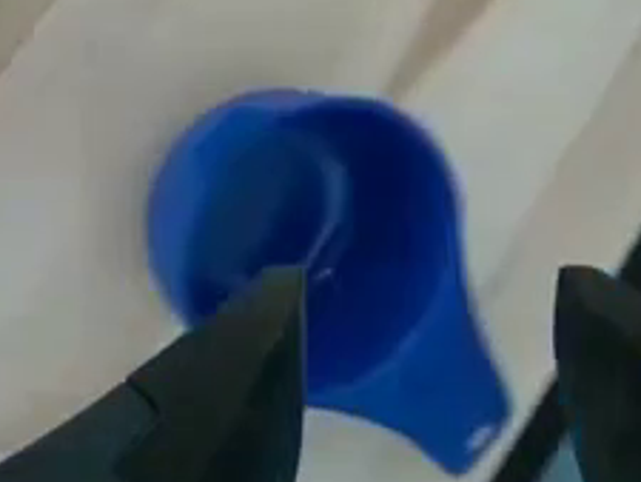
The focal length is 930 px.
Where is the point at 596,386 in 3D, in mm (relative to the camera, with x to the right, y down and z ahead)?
(28, 14, 93)

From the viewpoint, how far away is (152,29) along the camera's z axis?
239 millimetres

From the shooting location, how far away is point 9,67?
0.225 m

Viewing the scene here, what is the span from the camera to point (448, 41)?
0.281 metres

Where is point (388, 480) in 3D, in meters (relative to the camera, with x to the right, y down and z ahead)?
(0.023, 0.080, 0.318)

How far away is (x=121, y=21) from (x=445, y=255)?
0.103 metres

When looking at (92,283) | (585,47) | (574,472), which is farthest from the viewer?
(574,472)

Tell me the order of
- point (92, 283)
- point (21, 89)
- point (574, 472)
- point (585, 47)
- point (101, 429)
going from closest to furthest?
point (101, 429) → point (21, 89) → point (92, 283) → point (585, 47) → point (574, 472)

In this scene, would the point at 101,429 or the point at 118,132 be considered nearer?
the point at 101,429

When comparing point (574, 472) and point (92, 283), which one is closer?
point (92, 283)

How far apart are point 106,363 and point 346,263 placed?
7.1 centimetres

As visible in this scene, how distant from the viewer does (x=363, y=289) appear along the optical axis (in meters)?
0.256

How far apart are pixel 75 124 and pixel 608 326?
0.177 m

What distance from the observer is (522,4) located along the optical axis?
291 millimetres

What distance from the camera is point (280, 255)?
10.39 inches

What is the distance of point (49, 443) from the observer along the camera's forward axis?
0.222ft

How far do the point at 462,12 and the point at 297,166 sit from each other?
0.246 feet

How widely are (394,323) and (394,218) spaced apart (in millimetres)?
29

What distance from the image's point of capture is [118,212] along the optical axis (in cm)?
24.9

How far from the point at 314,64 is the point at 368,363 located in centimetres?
8.6

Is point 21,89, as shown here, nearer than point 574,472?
Yes

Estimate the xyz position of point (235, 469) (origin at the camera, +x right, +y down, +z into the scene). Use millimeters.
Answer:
(-6, 17, 71)

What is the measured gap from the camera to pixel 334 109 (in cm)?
21.8
